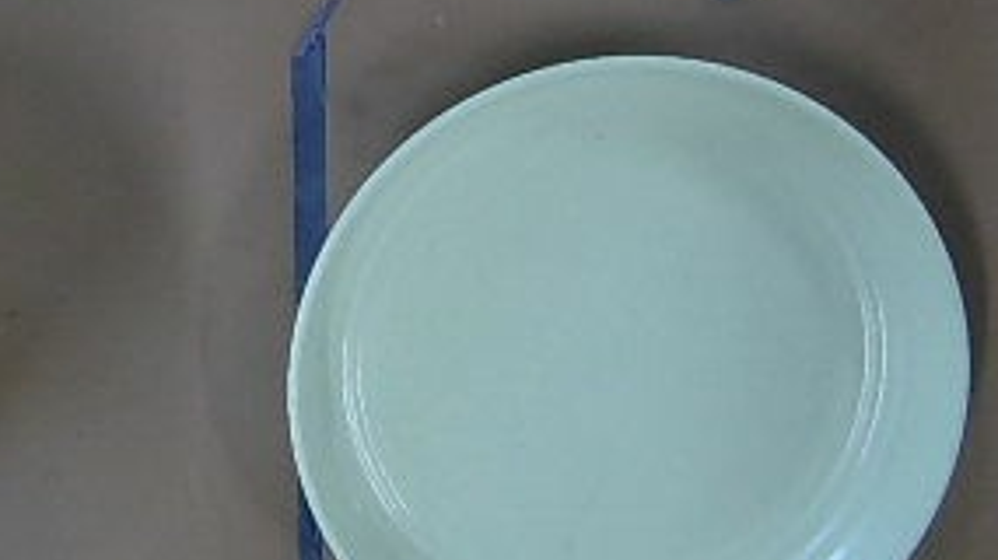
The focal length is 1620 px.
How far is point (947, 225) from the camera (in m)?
0.49
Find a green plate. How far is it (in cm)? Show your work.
Pixel: (632, 344)
Opposite edges: (292, 381), (968, 381)
Apparent size = 968 - 292 = 676 px
True size ~ 20.1 cm
Depth = focal length * true size / apparent size = 1620 * 20.1 / 676 = 48.2 cm
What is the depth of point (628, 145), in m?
0.48
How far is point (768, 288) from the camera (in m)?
0.49
